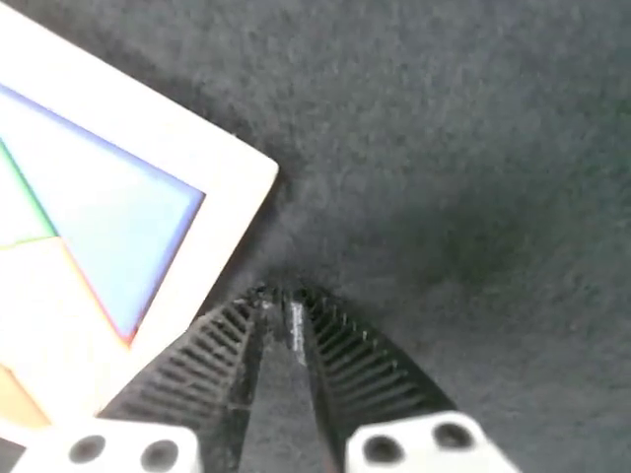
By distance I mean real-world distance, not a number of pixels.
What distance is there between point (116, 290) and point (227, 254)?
3.6 centimeters
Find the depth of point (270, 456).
16.4 centimeters
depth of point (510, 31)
8.9 centimeters
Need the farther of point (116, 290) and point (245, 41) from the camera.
Point (116, 290)
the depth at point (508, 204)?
10.6 centimeters
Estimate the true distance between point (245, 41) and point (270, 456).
14.1 centimeters
